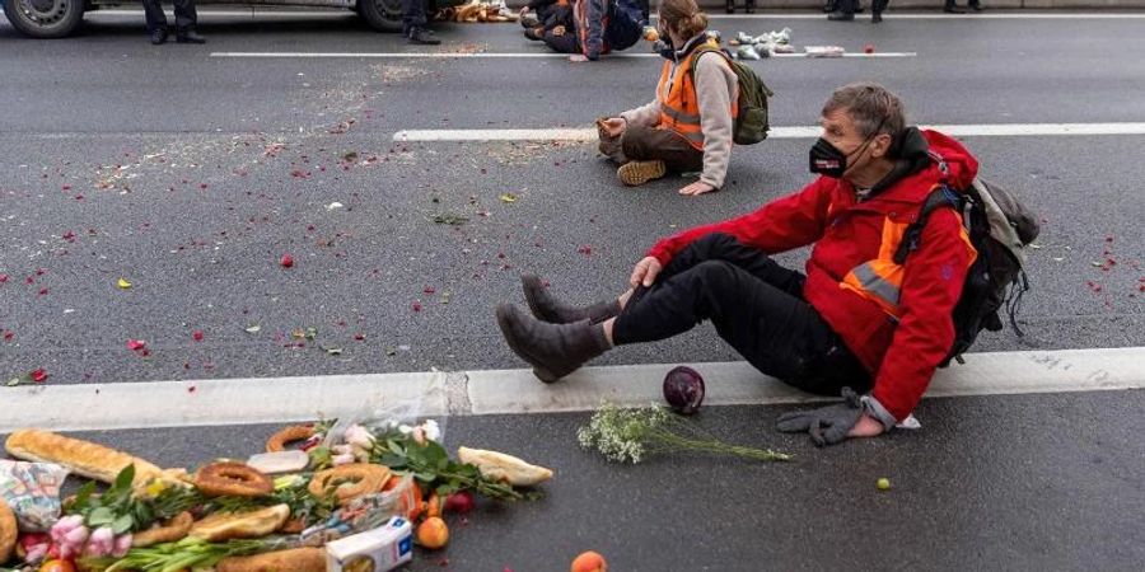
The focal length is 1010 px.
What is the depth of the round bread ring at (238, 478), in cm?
295.1
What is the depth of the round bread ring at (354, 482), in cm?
304.1
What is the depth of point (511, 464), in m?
3.205
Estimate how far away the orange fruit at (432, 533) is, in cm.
294.3
